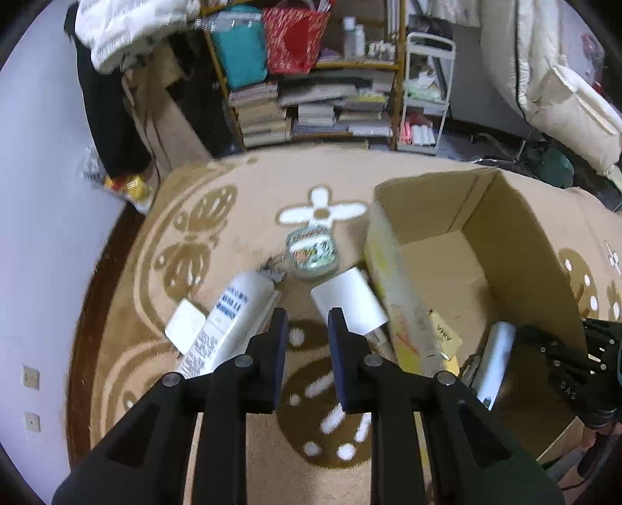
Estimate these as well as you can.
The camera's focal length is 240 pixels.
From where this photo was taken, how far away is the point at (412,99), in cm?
71.4

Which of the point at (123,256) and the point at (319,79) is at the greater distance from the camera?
point at (123,256)

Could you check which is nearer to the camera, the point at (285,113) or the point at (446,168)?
point at (446,168)

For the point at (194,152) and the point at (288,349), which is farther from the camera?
point at (194,152)

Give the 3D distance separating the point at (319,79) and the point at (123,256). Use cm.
117.6

